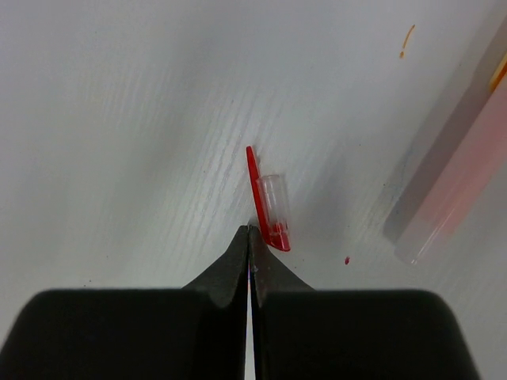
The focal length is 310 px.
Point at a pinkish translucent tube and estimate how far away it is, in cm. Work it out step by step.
Position in the image: (478, 158)
Opposite edges: (447, 165), (483, 189)
Span in pixels = sqrt((483 - 447)^2 + (189 - 165)^2) = 43 px
Actual span ≈ 1.7 cm
Distance from the camera = focal length * actual span / span in pixels = 310 * 1.7 / 43 = 12.3 cm
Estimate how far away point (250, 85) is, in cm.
14.3
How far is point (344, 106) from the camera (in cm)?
13.6
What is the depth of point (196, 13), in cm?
14.3
